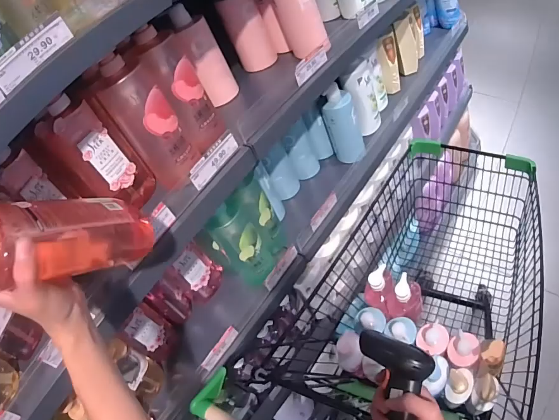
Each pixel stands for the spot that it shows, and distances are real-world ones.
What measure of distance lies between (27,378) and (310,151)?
0.791 m

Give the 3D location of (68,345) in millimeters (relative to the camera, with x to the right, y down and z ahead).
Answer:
(-194, 121, 302)

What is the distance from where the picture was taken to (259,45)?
0.763 meters

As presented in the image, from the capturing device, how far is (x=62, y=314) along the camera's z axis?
28.8 cm

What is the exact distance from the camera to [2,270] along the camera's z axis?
0.244 meters

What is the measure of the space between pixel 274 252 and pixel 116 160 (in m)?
0.455

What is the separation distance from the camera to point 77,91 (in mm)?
487

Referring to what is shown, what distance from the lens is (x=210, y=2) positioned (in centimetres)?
67.6

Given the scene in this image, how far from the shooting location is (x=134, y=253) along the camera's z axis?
413mm

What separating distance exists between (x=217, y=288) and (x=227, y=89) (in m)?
0.446

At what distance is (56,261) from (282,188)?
0.654 metres

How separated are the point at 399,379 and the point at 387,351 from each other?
37mm

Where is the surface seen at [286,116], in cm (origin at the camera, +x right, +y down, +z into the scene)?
(1.4, -16.5, 67.5)

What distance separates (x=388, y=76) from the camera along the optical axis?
1.051 metres

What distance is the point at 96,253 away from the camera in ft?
1.230

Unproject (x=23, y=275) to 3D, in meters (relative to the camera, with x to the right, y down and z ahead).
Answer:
(-0.194, 0.046, 0.246)

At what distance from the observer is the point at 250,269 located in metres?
0.782
